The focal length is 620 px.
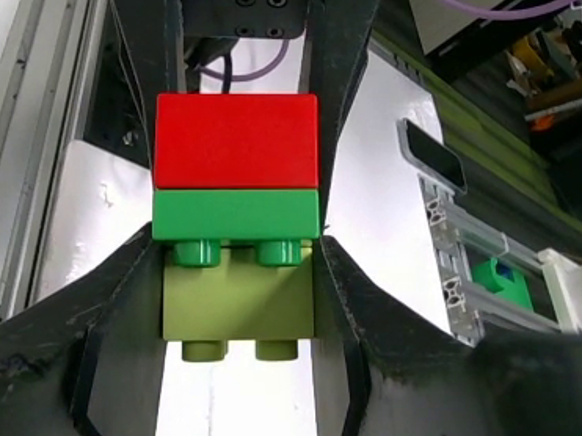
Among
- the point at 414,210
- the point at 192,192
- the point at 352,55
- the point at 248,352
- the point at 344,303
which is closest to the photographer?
the point at 344,303

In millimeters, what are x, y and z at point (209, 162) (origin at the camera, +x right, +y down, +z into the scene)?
(-16, -11, 119)

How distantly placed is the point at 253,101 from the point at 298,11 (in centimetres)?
7.9

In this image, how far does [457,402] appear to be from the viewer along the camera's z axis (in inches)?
1.80

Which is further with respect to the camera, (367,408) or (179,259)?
(179,259)

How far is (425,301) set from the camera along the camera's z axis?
2.494 ft

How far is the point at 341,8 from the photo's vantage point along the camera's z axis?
0.477ft

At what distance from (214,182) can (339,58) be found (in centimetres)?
5.3

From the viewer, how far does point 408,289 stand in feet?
2.449

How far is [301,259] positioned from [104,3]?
526 mm

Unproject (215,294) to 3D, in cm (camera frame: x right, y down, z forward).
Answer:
(-1.5, 1.5, 12.6)

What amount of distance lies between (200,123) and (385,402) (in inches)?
2.97

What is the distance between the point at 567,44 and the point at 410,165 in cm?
499.8

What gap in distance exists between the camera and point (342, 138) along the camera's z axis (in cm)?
78.3

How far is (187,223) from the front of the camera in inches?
4.65

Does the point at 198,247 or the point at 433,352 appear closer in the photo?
the point at 433,352

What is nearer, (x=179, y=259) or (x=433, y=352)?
(x=433, y=352)

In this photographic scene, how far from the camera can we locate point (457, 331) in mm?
788

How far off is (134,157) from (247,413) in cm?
22.7

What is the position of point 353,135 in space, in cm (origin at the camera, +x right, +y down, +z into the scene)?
(8.1, -10.8, 80.6)

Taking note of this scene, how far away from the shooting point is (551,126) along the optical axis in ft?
15.199

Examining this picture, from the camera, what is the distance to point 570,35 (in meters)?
5.144

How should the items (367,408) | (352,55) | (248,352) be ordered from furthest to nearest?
(248,352), (352,55), (367,408)
